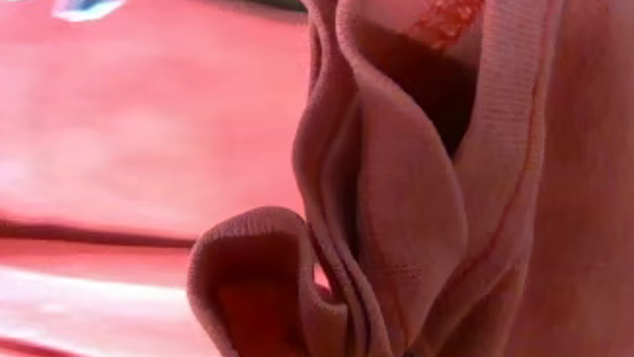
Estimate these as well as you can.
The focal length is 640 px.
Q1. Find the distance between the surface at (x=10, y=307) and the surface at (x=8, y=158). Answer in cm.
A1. 4.5 centimetres.

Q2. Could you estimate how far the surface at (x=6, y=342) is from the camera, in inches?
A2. 7.9 inches.

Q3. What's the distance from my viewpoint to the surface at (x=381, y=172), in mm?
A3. 89 millimetres.

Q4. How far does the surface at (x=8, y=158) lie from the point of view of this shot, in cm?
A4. 18.8 centimetres.

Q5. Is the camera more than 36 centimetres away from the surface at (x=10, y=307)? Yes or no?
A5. No.

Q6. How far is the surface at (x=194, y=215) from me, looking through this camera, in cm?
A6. 18.5 centimetres.

